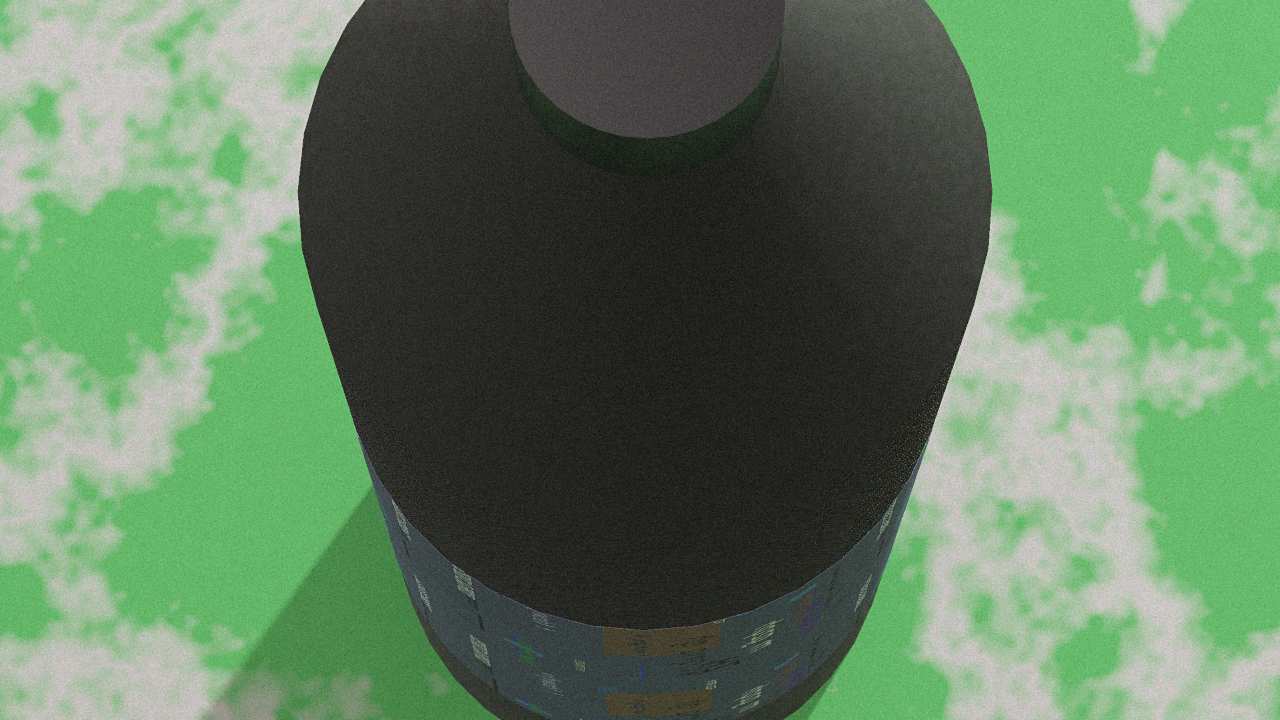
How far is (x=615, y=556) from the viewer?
0.543m

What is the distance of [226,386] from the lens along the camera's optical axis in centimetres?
76.6

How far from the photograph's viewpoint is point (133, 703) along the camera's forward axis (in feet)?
2.473

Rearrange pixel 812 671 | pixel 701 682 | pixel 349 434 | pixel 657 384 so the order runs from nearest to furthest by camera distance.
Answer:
pixel 657 384, pixel 701 682, pixel 812 671, pixel 349 434

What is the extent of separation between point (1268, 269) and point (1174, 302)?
0.73 inches

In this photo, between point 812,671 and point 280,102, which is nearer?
point 812,671

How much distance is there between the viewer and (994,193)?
774 mm

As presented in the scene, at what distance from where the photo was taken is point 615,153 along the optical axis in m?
0.462

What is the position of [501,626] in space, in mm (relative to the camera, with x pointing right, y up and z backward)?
(-21, -40, -632)

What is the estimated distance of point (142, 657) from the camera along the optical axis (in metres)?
0.755

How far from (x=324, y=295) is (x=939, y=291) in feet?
0.252

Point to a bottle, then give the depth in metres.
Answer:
[644,327], 0.495 metres

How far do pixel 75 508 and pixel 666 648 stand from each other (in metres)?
0.179

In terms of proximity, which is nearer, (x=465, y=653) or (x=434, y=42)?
(x=434, y=42)

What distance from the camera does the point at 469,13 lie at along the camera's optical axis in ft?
1.640

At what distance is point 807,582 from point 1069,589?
16.6cm

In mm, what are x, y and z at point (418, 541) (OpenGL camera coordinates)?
(-32, -26, -613)

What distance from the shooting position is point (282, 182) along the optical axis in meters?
0.775
